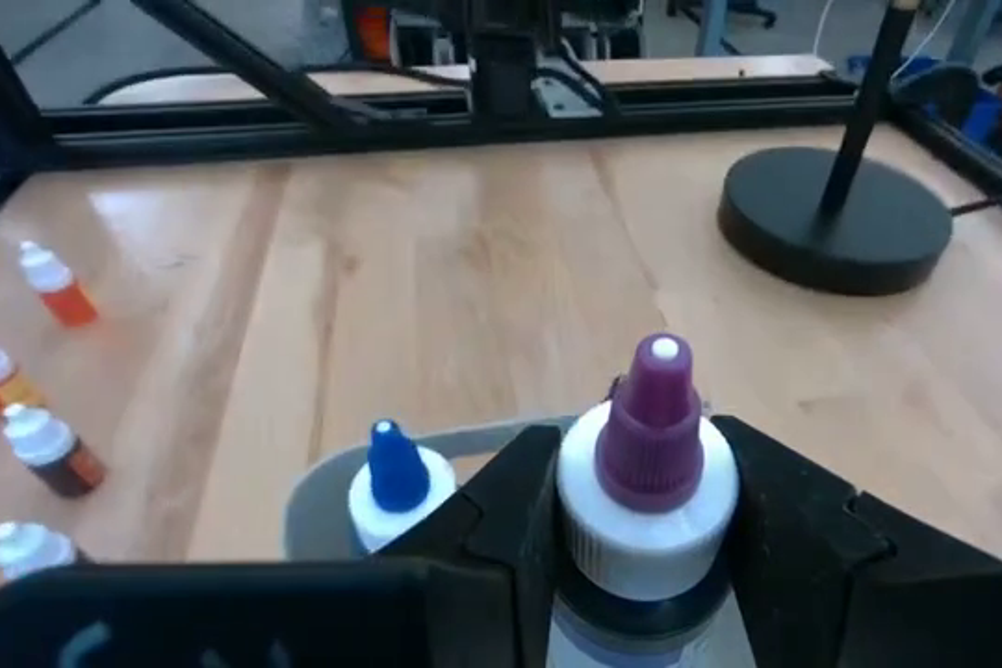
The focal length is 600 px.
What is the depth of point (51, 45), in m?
2.71
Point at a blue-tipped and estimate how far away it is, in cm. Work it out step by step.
Position in the image: (399, 479)
Opposite edges: (370, 468), (422, 462)
Size in the image = √((422 − 370)² + (468 − 462)²) = 52 px
Actual size ≈ 1.2 cm
Depth = focal length × actual size ÷ size in the image = 600 × 1.2 ÷ 52 = 13.8 cm
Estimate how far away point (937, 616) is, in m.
0.05
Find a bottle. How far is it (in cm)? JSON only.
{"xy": [49, 275], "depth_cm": 30.7}
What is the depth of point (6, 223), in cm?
39.2
